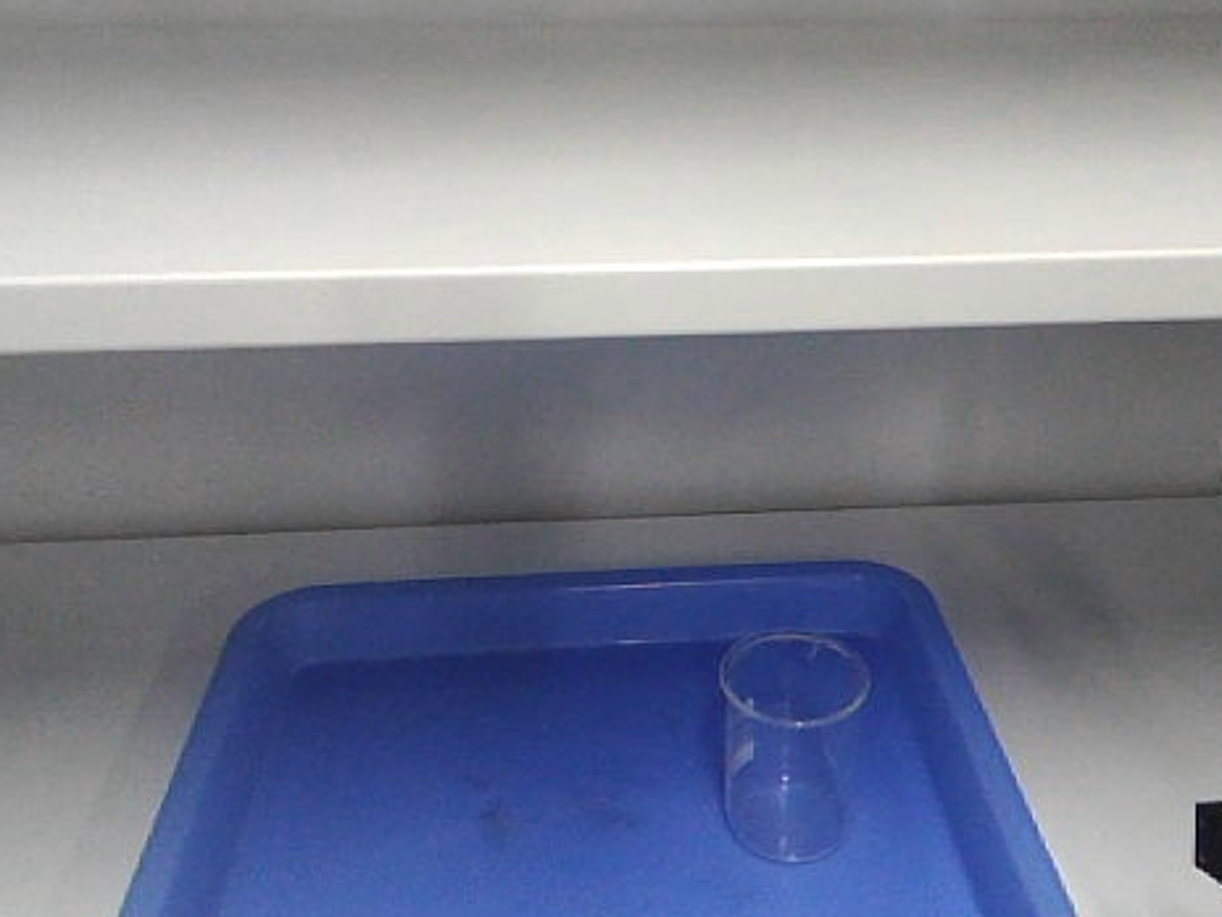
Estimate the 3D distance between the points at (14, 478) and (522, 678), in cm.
33.4
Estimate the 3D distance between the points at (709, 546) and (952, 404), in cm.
16.4
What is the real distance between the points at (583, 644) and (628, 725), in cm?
6.1
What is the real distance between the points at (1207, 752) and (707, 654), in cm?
23.4
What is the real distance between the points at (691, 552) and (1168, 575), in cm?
26.2
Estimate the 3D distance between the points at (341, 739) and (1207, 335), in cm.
52.5
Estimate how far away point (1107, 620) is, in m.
0.67
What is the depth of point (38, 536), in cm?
73.4
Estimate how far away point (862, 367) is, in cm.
73.9
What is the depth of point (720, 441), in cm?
75.8
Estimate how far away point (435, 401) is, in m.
0.73
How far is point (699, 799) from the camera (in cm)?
54.5
